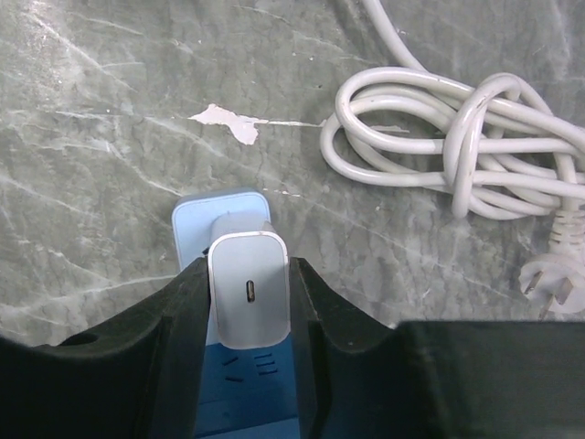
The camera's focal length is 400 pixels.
If the gripper pulled the pronged plug at <553, 274> sideways toward itself, which way would the pronged plug at <553, 274> slide, left or right, from the camera's view?
Left
Reading the scene right to left like a line of text, which comes first, the white charger plug at <249, 298> or the pronged plug at <553, 274>?
The pronged plug
